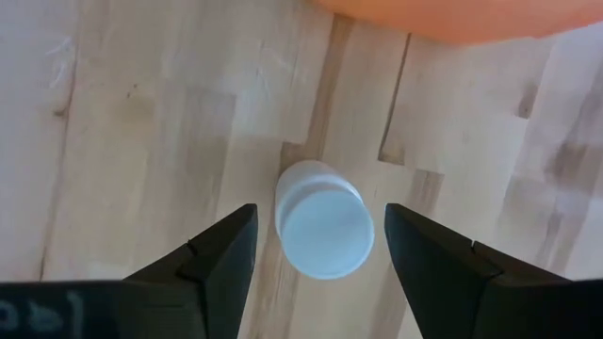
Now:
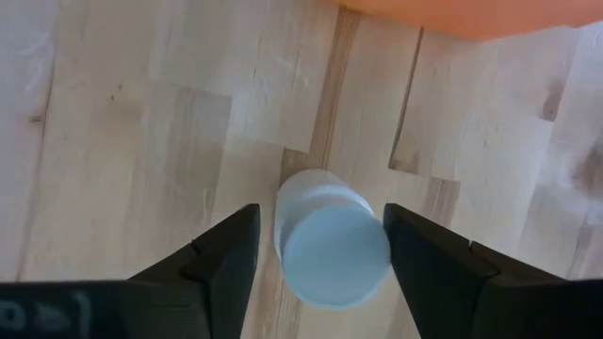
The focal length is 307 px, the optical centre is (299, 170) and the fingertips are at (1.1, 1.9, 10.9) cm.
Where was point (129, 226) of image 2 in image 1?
[142, 214]
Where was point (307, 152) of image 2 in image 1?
[304, 144]
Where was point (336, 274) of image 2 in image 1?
[328, 248]
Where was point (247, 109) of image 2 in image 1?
[250, 106]
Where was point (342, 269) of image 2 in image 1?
[333, 244]
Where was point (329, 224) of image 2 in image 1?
[321, 207]
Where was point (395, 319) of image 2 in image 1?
[384, 288]
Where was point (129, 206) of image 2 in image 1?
[143, 195]
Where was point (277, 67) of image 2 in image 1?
[277, 67]
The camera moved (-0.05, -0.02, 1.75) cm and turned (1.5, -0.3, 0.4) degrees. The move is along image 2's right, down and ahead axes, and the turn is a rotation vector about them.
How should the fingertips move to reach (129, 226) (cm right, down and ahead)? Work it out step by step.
Same point in image 1: (142, 214)
Lens distortion: small
Corrected for the turn = (142, 214) rotated by (-1.5, 0.3, -0.4) degrees = (144, 223)
Shift in x = 144 - 129 = 15 px
Pixels from centre = 144 - 299 = -155 px
Depth = (focal length * move right - pixels from centre * move ahead) / shift = (307 * (-0.05) - (-155) * 1.75) / 15 = (-15.35 - (-271.25)) / 15 = 255.9 / 15 = 17.1 cm
Right of the camera: about -9.6 cm
Down from the camera: about 3.2 cm
Offset = (right, down, depth) - fingertips = (-9.6, 3.2, 17.1) - (1.1, 1.9, 10.9) = (-10.7, 1.3, 6.2) cm
Would closing now pinch that exact spot? no
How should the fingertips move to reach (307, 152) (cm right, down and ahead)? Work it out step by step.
Same point in image 1: (304, 144)
Lens distortion: small
Corrected for the turn = (304, 144) rotated by (-1.5, 0.3, -0.4) degrees = (305, 152)
Shift in x = 305 - 307 = -2 px, too small to triangulate
Estimated depth: about 16.3 cm
Right of the camera = (x - centre x) * depth / focal length = (307 - 299) * 16.3 / 307 = 0.4 cm
Down from the camera = (y - centre y) * depth / focal length = (152 - 170) * 16.3 / 307 = -1.0 cm
Offset = (right, down, depth) - fingertips = (0.4, -1.0, 16.3) - (1.1, 1.9, 10.9) = (-0.7, -2.9, 5.4) cm
Would closing now pinch that exact spot? no
